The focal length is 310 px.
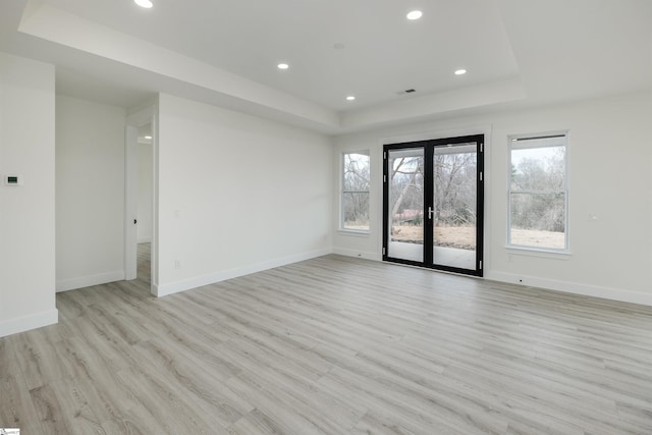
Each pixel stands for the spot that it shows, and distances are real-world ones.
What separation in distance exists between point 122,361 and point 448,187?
529cm

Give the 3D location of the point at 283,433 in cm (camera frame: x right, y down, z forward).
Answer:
(-25, 127, 183)

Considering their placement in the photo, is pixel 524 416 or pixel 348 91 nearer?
pixel 524 416

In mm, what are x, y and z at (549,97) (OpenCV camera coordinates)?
(3075, -1653, 4285)

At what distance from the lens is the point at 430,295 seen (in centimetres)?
433

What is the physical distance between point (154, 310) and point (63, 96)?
3276 mm

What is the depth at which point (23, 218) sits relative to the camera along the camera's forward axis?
124 inches

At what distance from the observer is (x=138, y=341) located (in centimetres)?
295

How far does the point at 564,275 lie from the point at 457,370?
3.26 m

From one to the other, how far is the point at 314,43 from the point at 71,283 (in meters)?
4.69

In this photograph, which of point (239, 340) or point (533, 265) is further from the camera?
point (533, 265)

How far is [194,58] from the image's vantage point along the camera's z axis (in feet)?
12.6

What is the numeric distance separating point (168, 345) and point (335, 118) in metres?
4.94

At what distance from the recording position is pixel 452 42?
3.37 meters

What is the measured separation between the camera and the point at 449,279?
17.0 feet

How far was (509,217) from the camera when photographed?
5.13m

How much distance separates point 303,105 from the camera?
5477 millimetres

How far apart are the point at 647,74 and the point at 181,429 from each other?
18.4 ft

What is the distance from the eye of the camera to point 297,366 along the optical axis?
2557 mm

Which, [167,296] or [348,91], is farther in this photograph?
[348,91]

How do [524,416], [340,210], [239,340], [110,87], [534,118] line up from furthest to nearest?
[340,210] → [534,118] → [110,87] → [239,340] → [524,416]

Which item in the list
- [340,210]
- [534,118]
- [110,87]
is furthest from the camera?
[340,210]

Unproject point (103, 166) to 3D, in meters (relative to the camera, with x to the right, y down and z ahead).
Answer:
(-3.42, -0.78, 4.79)
